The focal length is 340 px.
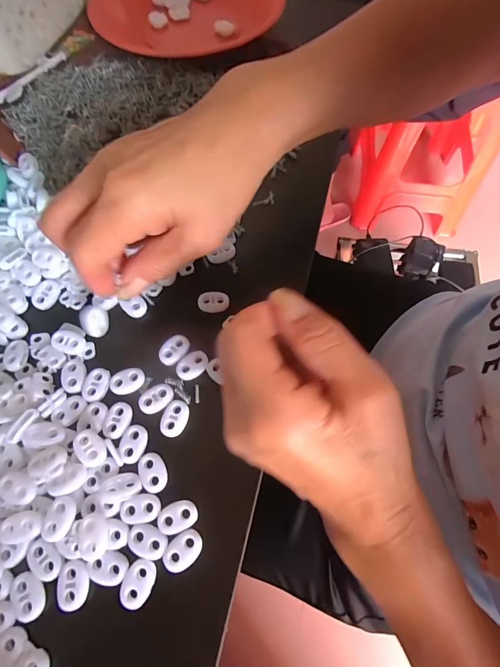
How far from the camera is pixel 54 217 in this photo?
0.186 meters

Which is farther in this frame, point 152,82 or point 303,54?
point 152,82

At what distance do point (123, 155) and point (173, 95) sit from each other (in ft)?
0.700

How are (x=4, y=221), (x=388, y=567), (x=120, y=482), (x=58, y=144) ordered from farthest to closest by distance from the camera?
(x=58, y=144)
(x=4, y=221)
(x=120, y=482)
(x=388, y=567)

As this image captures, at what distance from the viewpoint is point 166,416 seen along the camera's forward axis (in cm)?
21.8

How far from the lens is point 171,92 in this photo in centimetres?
33.2

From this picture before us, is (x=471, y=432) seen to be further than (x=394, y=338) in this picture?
No

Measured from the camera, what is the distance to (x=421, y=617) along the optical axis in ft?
0.464

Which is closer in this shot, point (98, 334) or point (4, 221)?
point (98, 334)

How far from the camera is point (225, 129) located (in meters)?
0.174

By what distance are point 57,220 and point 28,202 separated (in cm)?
13.7

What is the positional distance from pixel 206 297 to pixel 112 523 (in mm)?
153

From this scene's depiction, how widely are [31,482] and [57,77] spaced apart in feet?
1.240

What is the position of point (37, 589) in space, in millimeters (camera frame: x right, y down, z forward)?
(-115, 138, 186)

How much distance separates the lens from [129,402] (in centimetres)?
22.5

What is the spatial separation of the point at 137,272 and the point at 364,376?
138 mm

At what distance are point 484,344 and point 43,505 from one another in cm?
29.4

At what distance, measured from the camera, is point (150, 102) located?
334 mm

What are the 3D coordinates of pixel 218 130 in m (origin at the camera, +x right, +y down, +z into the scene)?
(-0.016, -0.102, 0.174)

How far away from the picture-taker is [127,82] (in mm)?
341

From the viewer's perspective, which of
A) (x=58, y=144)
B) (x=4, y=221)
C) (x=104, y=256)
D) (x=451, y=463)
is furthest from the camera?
(x=58, y=144)

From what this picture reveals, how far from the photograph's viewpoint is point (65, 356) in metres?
0.237

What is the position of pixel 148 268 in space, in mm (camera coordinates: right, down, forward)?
(-58, -37, 198)
